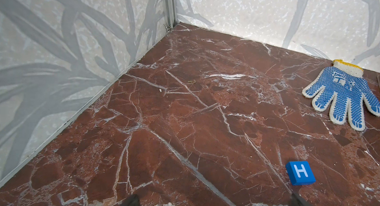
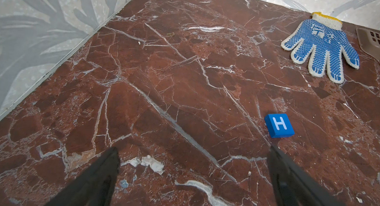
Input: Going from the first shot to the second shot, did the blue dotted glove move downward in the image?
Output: no
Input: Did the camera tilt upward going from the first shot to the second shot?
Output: no
